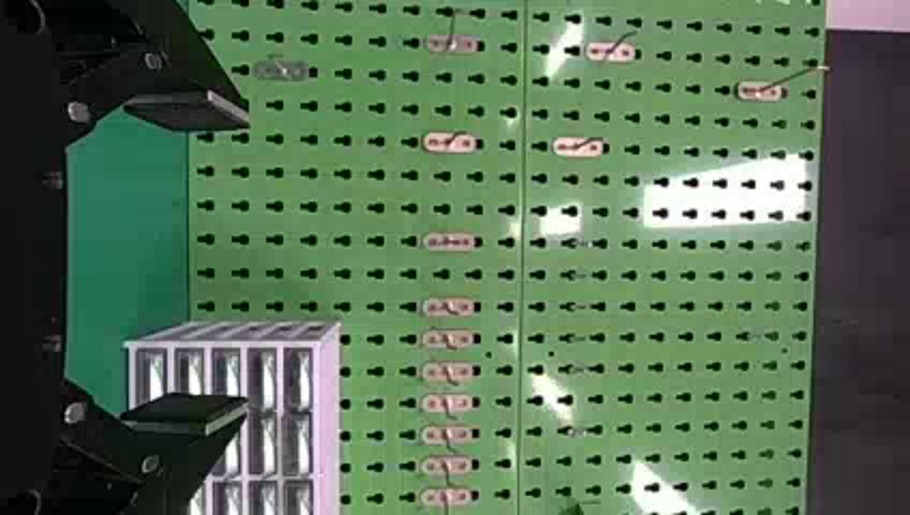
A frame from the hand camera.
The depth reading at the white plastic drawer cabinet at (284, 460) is 54.5 cm.
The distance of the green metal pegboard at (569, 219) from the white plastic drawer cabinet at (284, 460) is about 51.4 cm.
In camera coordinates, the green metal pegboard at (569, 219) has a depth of 71.9 cm.
